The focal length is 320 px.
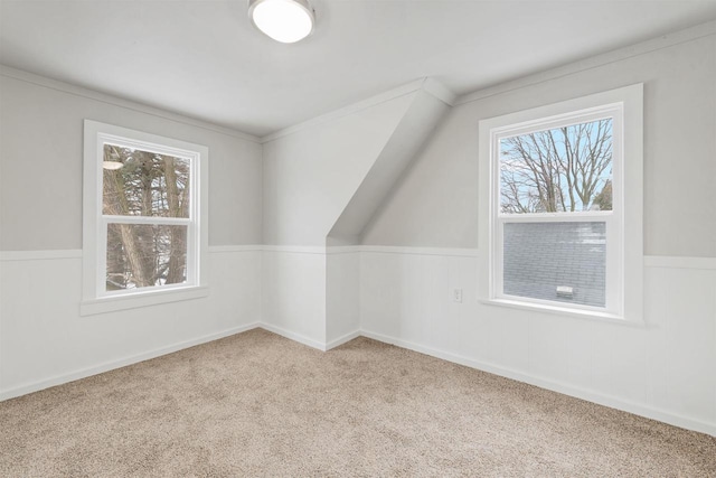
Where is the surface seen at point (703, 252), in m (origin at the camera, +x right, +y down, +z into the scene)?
(1.95, 0.08, 1.82)

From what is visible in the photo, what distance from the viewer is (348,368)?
2701mm

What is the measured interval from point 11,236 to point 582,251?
3.99m

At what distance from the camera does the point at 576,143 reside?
230 cm

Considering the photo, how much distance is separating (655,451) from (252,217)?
3.74 metres

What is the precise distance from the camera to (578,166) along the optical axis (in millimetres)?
2293

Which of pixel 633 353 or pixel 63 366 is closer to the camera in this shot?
pixel 633 353

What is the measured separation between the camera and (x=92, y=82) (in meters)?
2.41

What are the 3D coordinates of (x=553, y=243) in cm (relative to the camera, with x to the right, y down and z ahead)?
(145, 3, 240)

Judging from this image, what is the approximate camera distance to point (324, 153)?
3.12m

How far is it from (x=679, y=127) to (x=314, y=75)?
2.29 meters

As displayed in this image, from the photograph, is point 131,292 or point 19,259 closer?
point 19,259

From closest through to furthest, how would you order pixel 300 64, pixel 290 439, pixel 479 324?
pixel 290 439
pixel 300 64
pixel 479 324

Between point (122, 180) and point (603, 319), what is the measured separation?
390 cm

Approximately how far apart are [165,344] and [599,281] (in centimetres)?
363

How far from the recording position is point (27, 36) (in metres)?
1.86

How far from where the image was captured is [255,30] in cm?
182

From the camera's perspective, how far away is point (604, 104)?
82.1 inches

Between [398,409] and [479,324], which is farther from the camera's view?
[479,324]

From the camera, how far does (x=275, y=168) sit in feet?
12.0

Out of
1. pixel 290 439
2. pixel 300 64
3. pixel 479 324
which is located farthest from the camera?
pixel 479 324

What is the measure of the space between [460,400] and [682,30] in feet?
8.53

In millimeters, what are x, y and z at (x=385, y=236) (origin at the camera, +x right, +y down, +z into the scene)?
(280, -23, 3287)
